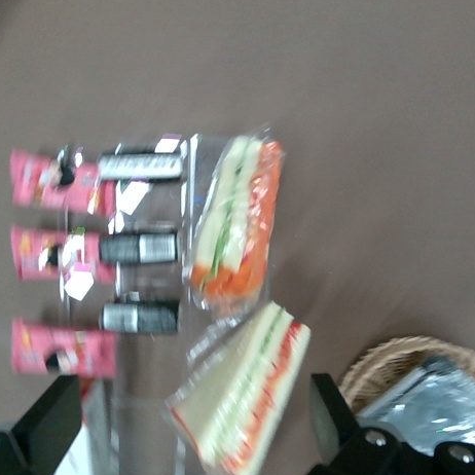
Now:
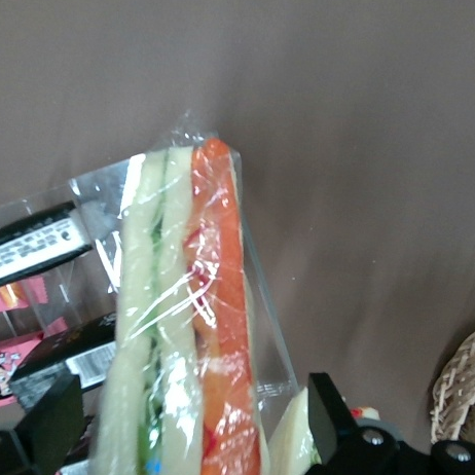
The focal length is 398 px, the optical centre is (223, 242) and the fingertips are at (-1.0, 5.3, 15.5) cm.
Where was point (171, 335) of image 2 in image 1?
[237, 214]
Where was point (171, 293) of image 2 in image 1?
[241, 197]
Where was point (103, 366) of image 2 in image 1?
[161, 250]
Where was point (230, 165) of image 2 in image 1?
[279, 157]
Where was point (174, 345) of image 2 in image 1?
[238, 218]
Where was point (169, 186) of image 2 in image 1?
[247, 154]
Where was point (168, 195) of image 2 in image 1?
[246, 158]
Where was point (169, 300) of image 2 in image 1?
[240, 199]
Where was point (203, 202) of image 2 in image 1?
[264, 165]
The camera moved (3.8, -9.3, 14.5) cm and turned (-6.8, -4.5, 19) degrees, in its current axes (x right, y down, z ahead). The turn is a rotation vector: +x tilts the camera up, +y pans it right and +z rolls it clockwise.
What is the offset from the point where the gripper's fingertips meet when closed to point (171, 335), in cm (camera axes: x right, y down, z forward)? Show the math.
Same point in image 1: (237, 214)
Lens distortion: small
Corrected for the turn = (237, 214) rotated by (6.8, 4.5, -19) degrees = (250, 158)
Parallax in y = 158 - 335 = -177 px
Pixels from centre = 158 - 242 = -84 px
Depth = (focal length * move down - pixels from centre * move ahead) / parallax = (398 * (-9.3) - (-84) * 14.5) / (-177) = (-3701.4 - (-1218)) / (-177) = -2483.4 / (-177) = 14.0 cm
Right of the camera = (x - centre x) * depth / focal length = (171 - 223) * 14.0 / 398 = -1.8 cm
Down from the camera = (y - centre y) * depth / focal length = (335 - 242) * 14.0 / 398 = 3.3 cm
From the fingertips = (right, down, depth) - fingertips = (-1.8, 3.3, 14.0) - (-1.0, 5.3, 15.5) = (-0.8, -2.0, -1.5) cm
Would the fingertips close on that exact spot? no
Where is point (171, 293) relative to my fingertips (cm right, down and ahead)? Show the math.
Same point in image 1: (241, 197)
Lens distortion: small
Corrected for the turn = (241, 197) rotated by (6.8, 4.5, -19) degrees = (249, 140)
Parallax in y = 140 - 293 = -153 px
Pixels from centre = 140 - 242 = -102 px
Depth = (focal length * move down - pixels from centre * move ahead) / parallax = (398 * (-9.3) - (-102) * 14.5) / (-153) = (-3701.4 - (-1479)) / (-153) = -2222.4 / (-153) = 14.5 cm
Right of the camera = (x - centre x) * depth / focal length = (171 - 223) * 14.5 / 398 = -1.9 cm
Down from the camera = (y - centre y) * depth / focal length = (293 - 242) * 14.5 / 398 = 1.9 cm
From the fingertips = (right, down, depth) - fingertips = (-1.9, 1.9, 14.5) - (-1.0, 5.3, 15.5) = (-0.9, -3.4, -1.0) cm
Would the fingertips close on that exact spot? no
